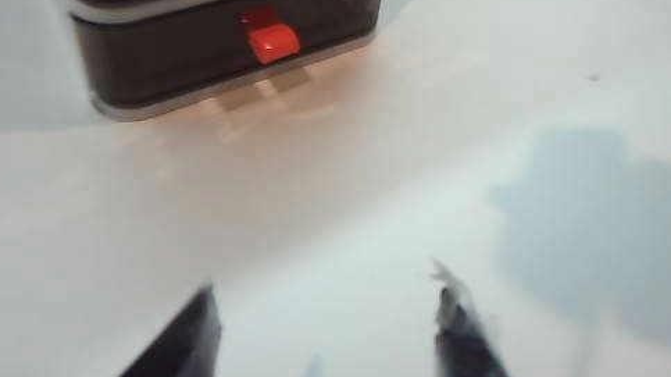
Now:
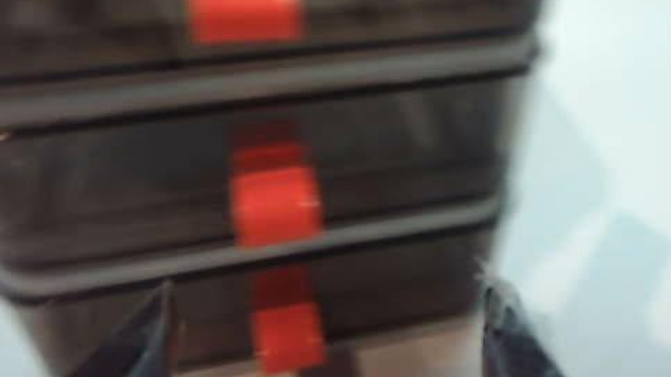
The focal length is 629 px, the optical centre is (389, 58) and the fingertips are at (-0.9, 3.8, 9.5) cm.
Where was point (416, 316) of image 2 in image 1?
[339, 37]
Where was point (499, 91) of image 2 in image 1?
out of view
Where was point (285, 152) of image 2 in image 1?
out of view
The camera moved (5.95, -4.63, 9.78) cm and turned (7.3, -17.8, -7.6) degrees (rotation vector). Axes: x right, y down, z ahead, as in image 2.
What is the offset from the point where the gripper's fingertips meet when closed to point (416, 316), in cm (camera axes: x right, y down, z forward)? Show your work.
Match in image 1: (339, 37)
Lens distortion: small
With the camera's turn undone = (339, 37) rotated by (-7.3, 17.8, 7.6) degrees = (535, 125)
Parallax in y = 125 - 316 = -191 px
Pixels from centre = 125 - 58 = 67 px
Depth = (focal length * move down - pixels from centre * move ahead) / parallax = (629 * (-4.63) - 67 * 9.78) / (-191) = (-2912.27 - 655.26) / (-191) = -3567.53 / (-191) = 18.7 cm
Right of the camera = (x - centre x) * depth / focal length = (416 - 389) * 18.7 / 629 = 0.8 cm
Down from the camera = (y - centre y) * depth / focal length = (316 - 58) * 18.7 / 629 = 7.7 cm
Offset = (right, down, depth) - fingertips = (0.8, 7.7, 18.7) - (-0.9, 3.8, 9.5) = (1.7, 3.9, 9.2) cm
If I closed now, would that point be between the fingertips? no
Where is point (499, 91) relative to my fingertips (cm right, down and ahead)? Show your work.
Match in image 1: out of view, so can't triangulate
Depth by eye: about 14.8 cm
Right of the camera = (x - centre x) * depth / focal length = (499 - 389) * 14.8 / 629 = 2.6 cm
Down from the camera = (y - centre y) * depth / focal length = (91 - 58) * 14.8 / 629 = 0.8 cm
Offset = (right, down, depth) - fingertips = (2.6, 0.8, 14.8) - (-0.9, 3.8, 9.5) = (3.5, -3.0, 5.3) cm
If I closed now, would that point be between the fingertips? no
